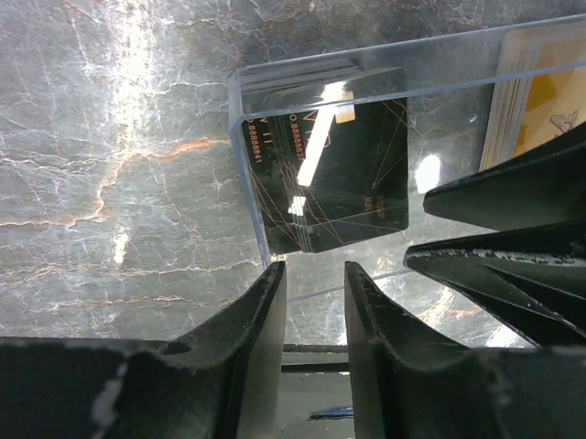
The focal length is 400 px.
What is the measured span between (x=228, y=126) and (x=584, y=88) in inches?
6.98

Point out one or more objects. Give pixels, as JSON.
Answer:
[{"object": "clear box", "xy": [329, 69]}]

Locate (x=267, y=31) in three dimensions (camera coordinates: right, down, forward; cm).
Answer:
(-1.1, -8.4, 17.7)

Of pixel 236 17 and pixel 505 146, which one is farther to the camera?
pixel 505 146

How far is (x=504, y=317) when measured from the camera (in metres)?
0.162

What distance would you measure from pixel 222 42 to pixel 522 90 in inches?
5.67

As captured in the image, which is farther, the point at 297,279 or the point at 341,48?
the point at 297,279

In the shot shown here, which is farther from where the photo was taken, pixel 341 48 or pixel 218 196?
pixel 218 196

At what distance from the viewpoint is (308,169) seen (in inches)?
7.06

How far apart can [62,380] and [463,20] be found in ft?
0.702

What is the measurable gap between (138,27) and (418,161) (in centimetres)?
15.7

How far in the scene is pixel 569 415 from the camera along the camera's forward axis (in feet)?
0.093

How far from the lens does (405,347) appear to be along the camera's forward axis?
7.2 cm

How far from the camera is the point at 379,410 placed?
0.060 m

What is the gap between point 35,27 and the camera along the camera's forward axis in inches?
6.49

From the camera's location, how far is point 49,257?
229 millimetres

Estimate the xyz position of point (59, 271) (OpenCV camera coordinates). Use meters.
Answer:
(-0.134, 0.030, 0.236)

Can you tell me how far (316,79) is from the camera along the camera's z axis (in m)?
0.168
